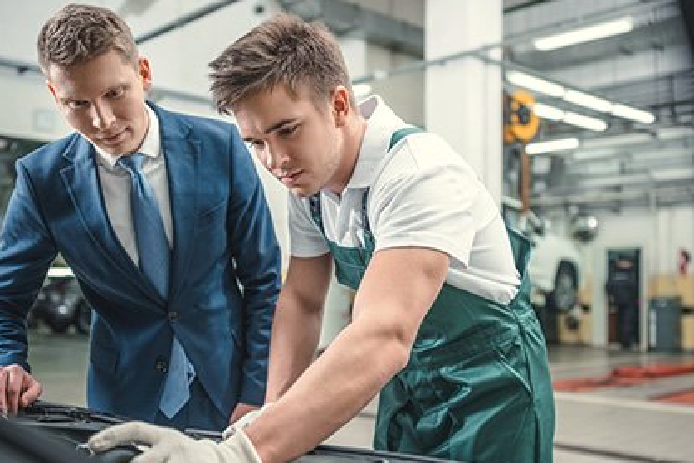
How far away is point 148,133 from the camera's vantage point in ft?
5.72

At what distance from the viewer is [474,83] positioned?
7.12m

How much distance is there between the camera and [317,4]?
890cm

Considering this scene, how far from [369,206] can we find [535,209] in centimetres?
1247

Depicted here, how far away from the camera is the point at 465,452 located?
1458mm

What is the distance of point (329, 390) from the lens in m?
1.05

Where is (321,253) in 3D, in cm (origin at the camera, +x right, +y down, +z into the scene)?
(-6, 5, 173)

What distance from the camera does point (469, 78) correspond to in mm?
7104

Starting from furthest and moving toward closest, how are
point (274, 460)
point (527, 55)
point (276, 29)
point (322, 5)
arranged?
point (527, 55), point (322, 5), point (276, 29), point (274, 460)

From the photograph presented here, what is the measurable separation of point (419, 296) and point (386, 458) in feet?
1.04

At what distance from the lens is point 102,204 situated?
171 cm

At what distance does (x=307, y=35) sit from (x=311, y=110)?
0.13 m

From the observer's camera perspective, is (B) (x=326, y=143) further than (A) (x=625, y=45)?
No

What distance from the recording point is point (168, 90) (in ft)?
27.4

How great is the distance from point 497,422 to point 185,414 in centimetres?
72

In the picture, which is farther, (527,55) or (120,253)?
(527,55)

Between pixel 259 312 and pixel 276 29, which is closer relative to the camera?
pixel 276 29

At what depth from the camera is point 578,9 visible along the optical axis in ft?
31.7

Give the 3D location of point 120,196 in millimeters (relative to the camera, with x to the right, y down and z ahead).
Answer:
(-492, -75, 1743)

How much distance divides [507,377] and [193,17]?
23.2ft

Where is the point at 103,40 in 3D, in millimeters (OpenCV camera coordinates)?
(-446, -349, 1488)

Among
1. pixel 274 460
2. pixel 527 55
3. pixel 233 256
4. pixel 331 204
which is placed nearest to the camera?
pixel 274 460

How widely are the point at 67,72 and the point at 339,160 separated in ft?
1.73
